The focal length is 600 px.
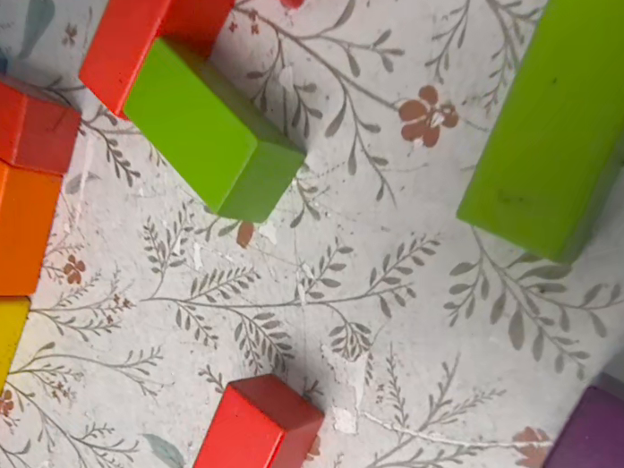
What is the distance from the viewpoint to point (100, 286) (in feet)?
0.919

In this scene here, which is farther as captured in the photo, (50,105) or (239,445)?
(50,105)

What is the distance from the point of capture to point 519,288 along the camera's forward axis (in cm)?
18.7

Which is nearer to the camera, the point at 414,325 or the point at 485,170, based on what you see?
the point at 485,170

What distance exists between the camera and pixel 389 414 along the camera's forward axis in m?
0.204

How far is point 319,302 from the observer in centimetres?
22.2

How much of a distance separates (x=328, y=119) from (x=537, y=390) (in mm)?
113

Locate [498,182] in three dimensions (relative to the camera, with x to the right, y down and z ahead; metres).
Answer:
(0.049, -0.011, 0.165)

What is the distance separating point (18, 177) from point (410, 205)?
0.586ft

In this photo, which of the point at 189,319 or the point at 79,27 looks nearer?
the point at 189,319

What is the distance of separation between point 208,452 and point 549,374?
118 mm

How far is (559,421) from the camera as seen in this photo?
0.581 feet

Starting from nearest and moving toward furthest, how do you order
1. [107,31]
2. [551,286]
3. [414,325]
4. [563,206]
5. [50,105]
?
[563,206] < [551,286] < [414,325] < [107,31] < [50,105]

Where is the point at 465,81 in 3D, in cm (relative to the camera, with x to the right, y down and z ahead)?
(4.8, -4.3, 20.2)

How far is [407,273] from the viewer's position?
8.09 inches

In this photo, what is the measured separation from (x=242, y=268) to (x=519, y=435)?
4.67 inches

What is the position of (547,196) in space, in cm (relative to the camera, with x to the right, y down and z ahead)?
(6.0, -0.8, 15.8)

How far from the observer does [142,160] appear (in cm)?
27.1

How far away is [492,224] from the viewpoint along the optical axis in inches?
6.46

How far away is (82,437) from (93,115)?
14.2 centimetres

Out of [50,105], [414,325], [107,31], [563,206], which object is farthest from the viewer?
[50,105]

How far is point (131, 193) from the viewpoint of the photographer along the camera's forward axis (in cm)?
27.3

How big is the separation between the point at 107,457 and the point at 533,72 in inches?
9.13
